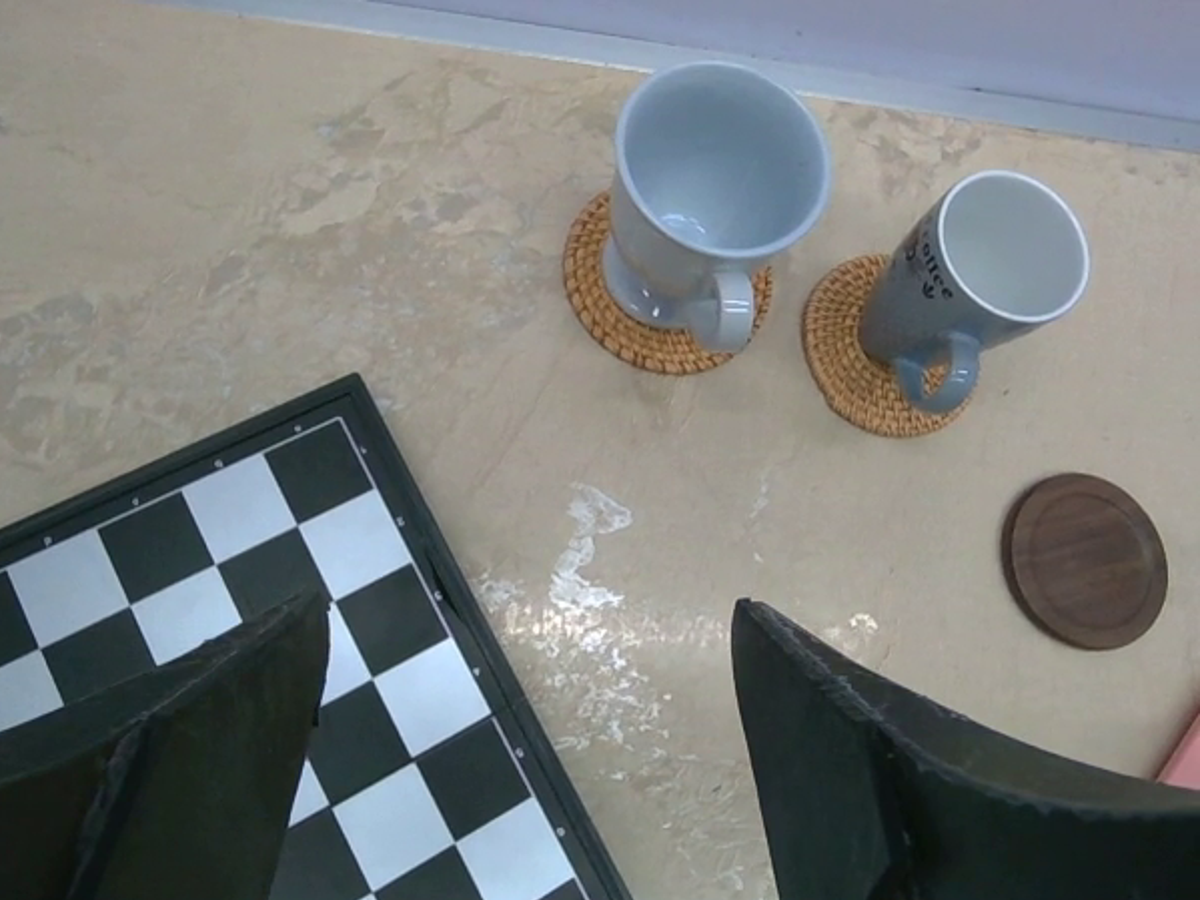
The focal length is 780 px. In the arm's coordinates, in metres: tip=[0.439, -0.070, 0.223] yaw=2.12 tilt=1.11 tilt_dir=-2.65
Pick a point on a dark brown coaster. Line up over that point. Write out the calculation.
Dark brown coaster: at (1086, 570)
Spot straight below the gripper: (491, 659)
Gap right in the image ≈ 0.299 m
Gap up in the image ≈ 0.046 m
Image right, in the arm's axes = (cos(yaw), sin(yaw)) = (cos(2.12), sin(2.12)) = (-0.522, 0.853)
Image up, in the arm's axes = (-sin(yaw), cos(yaw)) = (-0.853, -0.522)
Move = gap right × image right + gap up × image up = 0.299 × (-0.522, 0.853) + 0.046 × (-0.853, -0.522) = (-0.195, 0.231) m
Goal = tip + move = (0.439, -0.070) + (-0.195, 0.231) = (0.244, 0.161) m
Length of the move = √((-0.195)² + 0.231²) = 0.302 m
Already lined up (within 0.02 m)? 0.302 ≥ 0.02, so no
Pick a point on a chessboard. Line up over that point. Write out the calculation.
Chessboard: at (441, 840)
Spot straight below the gripper: (491, 659)
Gap right in the image ≈ -0.017 m
Gap up in the image ≈ -0.070 m
Image right, in the arm's axes = (cos(yaw), sin(yaw)) = (cos(2.12), sin(2.12)) = (-0.522, 0.853)
Image up, in the arm's axes = (-sin(yaw), cos(yaw)) = (-0.853, -0.522)
Move = gap right × image right + gap up × image up = -0.017 × (-0.522, 0.853) + (-0.070) × (-0.853, -0.522) = (0.069, 0.022) m
Goal = tip + move = (0.439, -0.070) + (0.069, 0.022) = (0.508, -0.048) m
Length of the move = √(0.069² + 0.022²) = 0.072 m
Already lined up (within 0.02 m)? 0.072 ≥ 0.02, so no
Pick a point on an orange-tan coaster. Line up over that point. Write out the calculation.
Orange-tan coaster: at (668, 351)
Spot straight below the gripper: (491, 659)
Gap right in the image ≈ 0.083 m
Gap up in the image ≈ 0.149 m
Image right, in the arm's axes = (cos(yaw), sin(yaw)) = (cos(2.12), sin(2.12)) = (-0.522, 0.853)
Image up, in the arm's axes = (-sin(yaw), cos(yaw)) = (-0.853, -0.522)
Move = gap right × image right + gap up × image up = 0.083 × (-0.522, 0.853) + 0.149 × (-0.853, -0.522) = (-0.170, -0.007) m
Goal = tip + move = (0.439, -0.070) + (-0.170, -0.007) = (0.269, -0.077) m
Length of the move = √((-0.170)² + (-0.007)²) = 0.170 m
Already lined up (within 0.02 m)? 0.170 ≥ 0.02, so no
